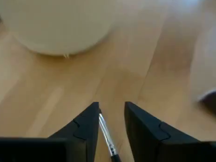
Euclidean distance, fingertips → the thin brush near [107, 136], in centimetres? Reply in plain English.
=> From the end effector fingertips to the thin brush near [107, 136] it is 4.9 centimetres.
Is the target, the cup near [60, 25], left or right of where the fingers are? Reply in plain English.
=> To reach the cup near [60, 25], the hand has to go left.
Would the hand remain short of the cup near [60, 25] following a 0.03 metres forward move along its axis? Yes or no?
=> yes
